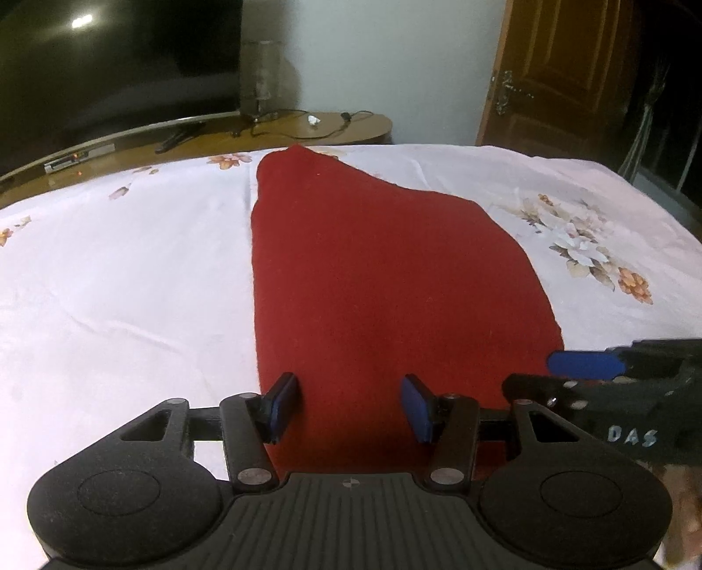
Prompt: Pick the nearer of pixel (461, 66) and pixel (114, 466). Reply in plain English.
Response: That's pixel (114, 466).

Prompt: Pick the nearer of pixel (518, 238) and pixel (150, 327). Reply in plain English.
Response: That's pixel (150, 327).

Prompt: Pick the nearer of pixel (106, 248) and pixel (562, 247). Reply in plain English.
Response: That's pixel (106, 248).

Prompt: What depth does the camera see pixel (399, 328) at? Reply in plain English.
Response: Depth: 0.168m.

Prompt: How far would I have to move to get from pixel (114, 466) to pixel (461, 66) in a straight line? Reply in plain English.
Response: Around 1.457m, point to point.

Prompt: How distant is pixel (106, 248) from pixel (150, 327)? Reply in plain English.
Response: Around 0.142m, point to point.

